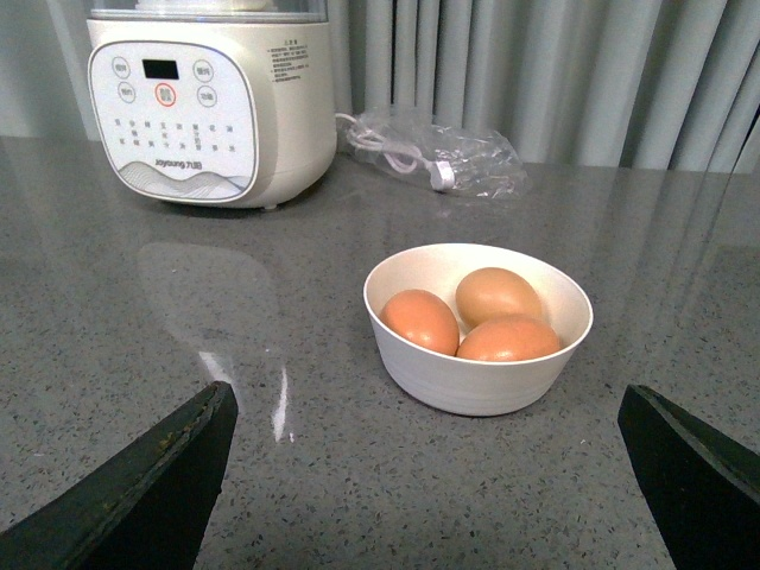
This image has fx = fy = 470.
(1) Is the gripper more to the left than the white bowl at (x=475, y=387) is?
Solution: Yes.
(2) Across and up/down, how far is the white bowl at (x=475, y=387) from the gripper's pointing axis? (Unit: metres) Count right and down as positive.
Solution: (0.035, 0.076)
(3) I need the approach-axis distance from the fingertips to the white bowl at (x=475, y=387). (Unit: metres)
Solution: 0.088
